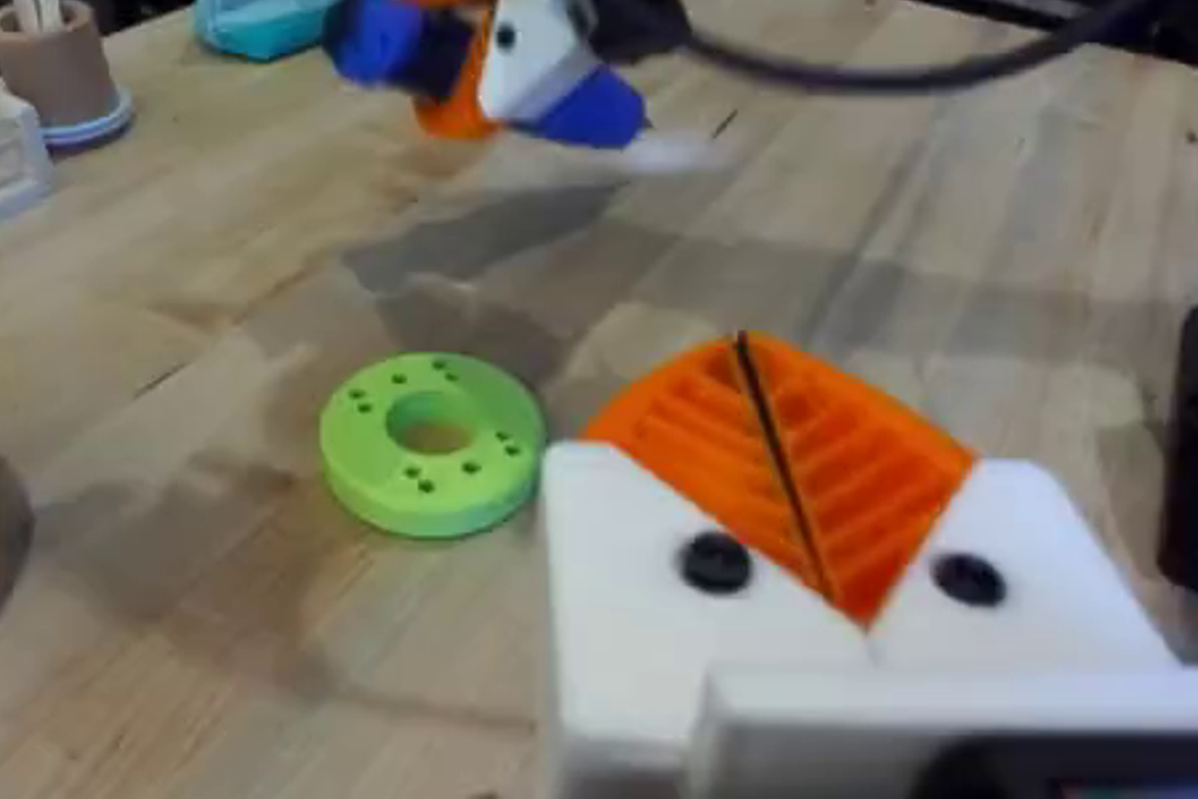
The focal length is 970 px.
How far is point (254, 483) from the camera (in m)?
0.377
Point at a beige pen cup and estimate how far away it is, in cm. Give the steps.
Position in the image: (57, 75)
Endpoints: (3, 77), (103, 48)
Span in pixels = sqrt((103 - 3)^2 + (77 - 48)^2) = 104 px
True span ≈ 5.6 cm
Distance = focal length * true span / span in pixels = 970 * 5.6 / 104 = 52.2 cm
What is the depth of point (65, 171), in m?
0.553
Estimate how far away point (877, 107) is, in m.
0.684
